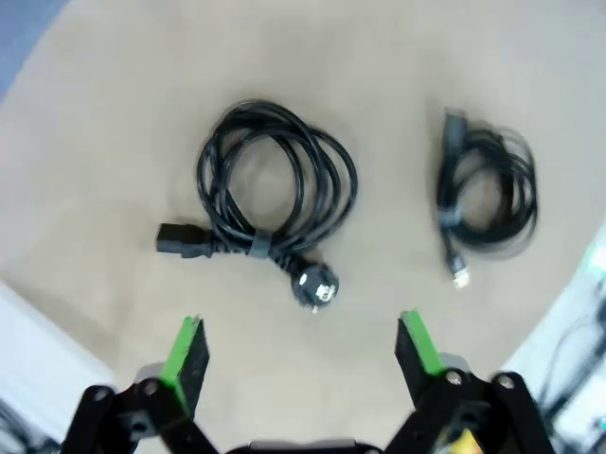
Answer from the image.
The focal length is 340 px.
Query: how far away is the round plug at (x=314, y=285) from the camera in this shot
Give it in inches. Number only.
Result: 9.9
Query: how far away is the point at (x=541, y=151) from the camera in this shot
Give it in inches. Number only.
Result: 11.5
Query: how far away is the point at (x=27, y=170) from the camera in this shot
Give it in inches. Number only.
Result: 8.6
